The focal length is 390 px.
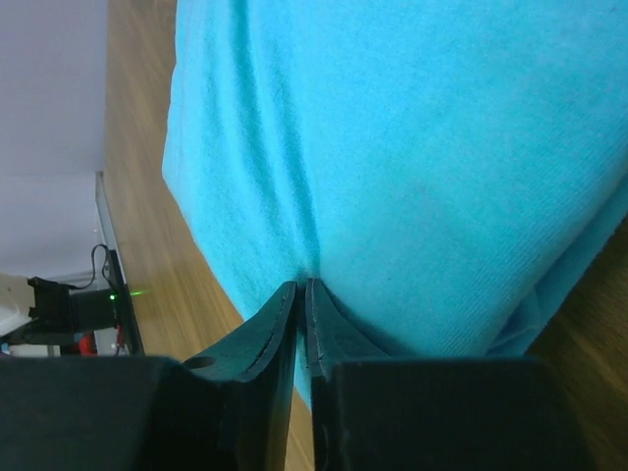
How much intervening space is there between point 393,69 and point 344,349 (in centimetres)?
8.3

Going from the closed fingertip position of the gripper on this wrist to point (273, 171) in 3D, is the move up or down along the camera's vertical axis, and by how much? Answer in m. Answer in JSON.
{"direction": "up", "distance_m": 0.047}

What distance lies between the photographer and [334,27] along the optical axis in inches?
5.18

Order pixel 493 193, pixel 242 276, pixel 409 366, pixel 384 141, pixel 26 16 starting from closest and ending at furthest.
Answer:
pixel 409 366, pixel 493 193, pixel 384 141, pixel 242 276, pixel 26 16

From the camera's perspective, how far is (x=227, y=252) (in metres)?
0.17

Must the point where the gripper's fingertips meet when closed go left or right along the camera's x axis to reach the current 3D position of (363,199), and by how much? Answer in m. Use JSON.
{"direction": "right", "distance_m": 0.020}

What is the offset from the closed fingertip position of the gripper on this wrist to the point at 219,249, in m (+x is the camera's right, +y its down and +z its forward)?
(-0.039, -0.014, 0.030)

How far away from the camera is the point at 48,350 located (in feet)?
1.80

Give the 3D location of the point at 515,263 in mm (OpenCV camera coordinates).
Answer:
(46, 6, 90)

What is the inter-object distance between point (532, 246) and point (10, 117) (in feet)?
2.54

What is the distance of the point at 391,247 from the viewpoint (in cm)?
11.0

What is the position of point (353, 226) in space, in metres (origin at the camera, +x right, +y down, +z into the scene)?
(0.012, -0.004, 0.121)

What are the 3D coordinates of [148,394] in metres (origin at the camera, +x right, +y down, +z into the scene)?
(-0.017, 0.016, 0.040)

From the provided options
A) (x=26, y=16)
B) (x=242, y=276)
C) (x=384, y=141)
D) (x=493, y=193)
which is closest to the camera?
(x=493, y=193)

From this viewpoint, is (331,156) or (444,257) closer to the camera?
(444,257)

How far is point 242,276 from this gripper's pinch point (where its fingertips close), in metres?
0.03

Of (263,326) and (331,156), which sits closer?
(263,326)

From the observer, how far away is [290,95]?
15.7 centimetres

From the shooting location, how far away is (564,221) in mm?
85

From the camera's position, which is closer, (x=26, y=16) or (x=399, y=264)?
(x=399, y=264)

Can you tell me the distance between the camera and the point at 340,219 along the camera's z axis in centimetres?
12.6

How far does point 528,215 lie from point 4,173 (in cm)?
83.9

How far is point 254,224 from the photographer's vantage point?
16.0 cm

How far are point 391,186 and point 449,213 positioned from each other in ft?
0.07

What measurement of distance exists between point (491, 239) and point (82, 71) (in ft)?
2.35

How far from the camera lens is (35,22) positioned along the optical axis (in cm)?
54.2

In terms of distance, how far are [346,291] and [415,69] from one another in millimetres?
69
